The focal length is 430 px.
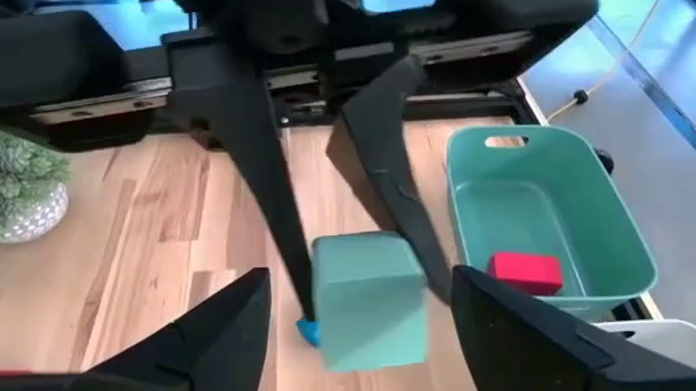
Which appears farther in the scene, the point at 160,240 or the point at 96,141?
the point at 160,240

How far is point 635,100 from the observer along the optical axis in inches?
83.17

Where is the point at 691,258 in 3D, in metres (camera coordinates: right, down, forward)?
(1.165, 0.217, 1.510)

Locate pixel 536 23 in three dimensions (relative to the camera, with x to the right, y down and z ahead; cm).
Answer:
(5.7, -5.2, 13.4)

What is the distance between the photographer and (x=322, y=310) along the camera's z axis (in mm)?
111

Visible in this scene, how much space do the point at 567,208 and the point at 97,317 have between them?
49.7 centimetres

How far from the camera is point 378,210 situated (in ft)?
0.475

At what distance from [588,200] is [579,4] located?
1.196 ft

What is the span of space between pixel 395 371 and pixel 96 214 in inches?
14.59

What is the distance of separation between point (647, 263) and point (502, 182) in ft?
0.596

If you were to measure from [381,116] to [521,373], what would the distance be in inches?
3.43

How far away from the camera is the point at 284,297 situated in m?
0.418

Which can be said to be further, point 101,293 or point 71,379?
point 101,293

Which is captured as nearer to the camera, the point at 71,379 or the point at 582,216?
the point at 71,379

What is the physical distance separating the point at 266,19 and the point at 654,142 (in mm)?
2237

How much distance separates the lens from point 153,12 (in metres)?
0.795

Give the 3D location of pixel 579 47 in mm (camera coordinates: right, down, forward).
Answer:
(1257, -807, 2430)

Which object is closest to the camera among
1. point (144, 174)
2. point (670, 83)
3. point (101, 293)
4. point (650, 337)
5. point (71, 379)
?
point (71, 379)

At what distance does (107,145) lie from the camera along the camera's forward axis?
15.6cm

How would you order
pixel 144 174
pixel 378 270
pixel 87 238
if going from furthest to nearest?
pixel 144 174 > pixel 87 238 > pixel 378 270

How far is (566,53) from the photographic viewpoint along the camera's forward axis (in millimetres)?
2376

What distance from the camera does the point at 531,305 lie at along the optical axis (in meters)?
0.082

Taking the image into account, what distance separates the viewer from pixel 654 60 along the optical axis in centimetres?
234.8
